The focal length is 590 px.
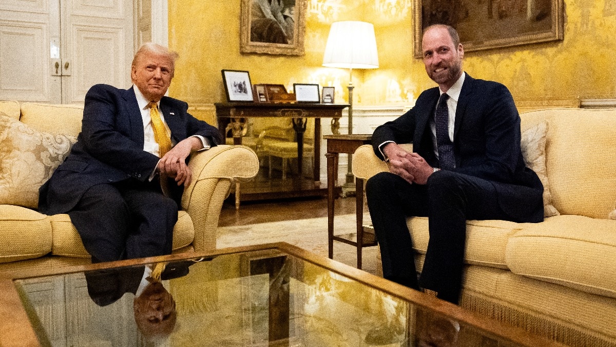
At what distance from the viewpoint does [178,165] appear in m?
2.53

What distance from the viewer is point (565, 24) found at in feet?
14.0

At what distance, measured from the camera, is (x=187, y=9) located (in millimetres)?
5422

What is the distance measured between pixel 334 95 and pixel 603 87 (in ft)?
9.14

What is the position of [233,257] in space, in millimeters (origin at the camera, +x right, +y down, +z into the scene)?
(-241, 271, 1890)

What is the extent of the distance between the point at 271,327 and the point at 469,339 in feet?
1.59

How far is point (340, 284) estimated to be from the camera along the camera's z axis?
5.23ft

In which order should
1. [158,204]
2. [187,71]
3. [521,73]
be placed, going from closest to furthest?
[158,204] < [521,73] < [187,71]

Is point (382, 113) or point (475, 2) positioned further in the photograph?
point (382, 113)

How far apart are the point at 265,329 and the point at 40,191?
1.56 m

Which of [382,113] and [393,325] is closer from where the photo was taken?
[393,325]

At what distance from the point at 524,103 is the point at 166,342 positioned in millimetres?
3997

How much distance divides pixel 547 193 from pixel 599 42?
2.13 m

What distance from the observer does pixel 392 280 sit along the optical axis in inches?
92.6

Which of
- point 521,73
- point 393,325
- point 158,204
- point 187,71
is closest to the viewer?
point 393,325

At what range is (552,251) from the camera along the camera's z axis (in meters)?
1.86

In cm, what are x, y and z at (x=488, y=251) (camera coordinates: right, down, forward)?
(64, 28, 209)

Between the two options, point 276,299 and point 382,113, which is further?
point 382,113

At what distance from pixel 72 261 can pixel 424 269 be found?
1.34m

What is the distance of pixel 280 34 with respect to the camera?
590cm

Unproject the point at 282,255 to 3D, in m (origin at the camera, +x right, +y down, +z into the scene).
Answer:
(-0.09, 0.27, 1.94)

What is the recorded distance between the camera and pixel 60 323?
1356mm

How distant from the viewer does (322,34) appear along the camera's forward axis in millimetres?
6250
